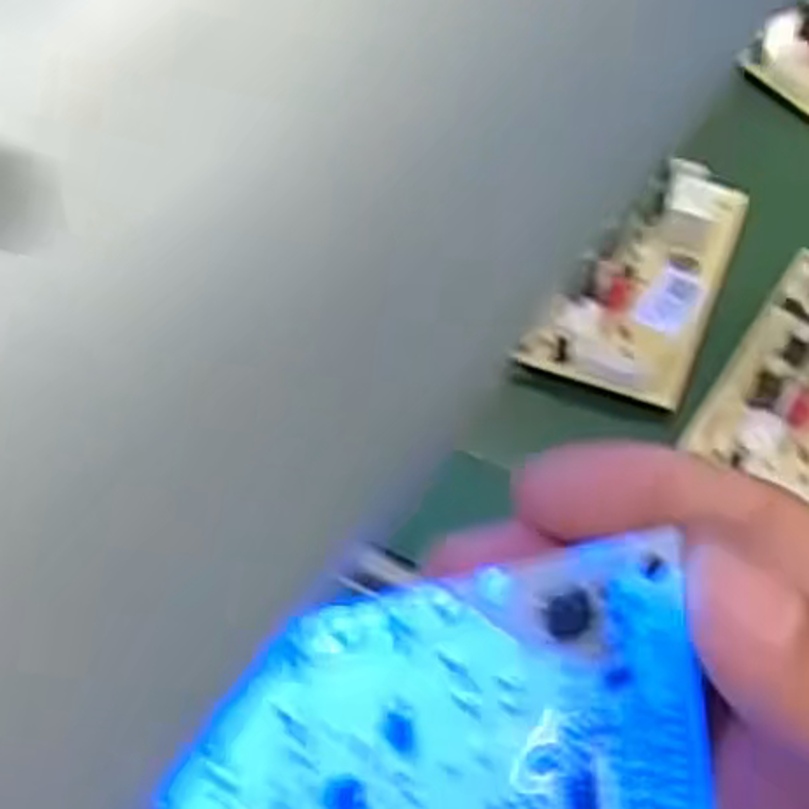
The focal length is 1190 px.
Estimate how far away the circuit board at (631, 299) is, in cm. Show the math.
Endpoints: (677, 157), (595, 388)
True size ≈ 8.3 cm
Apparent size = √((677 − 595)² + (388 − 157)²) = 245 px
Distance = focal length × true size ÷ apparent size = 1190 × 8.3 ÷ 245 = 40.3 cm
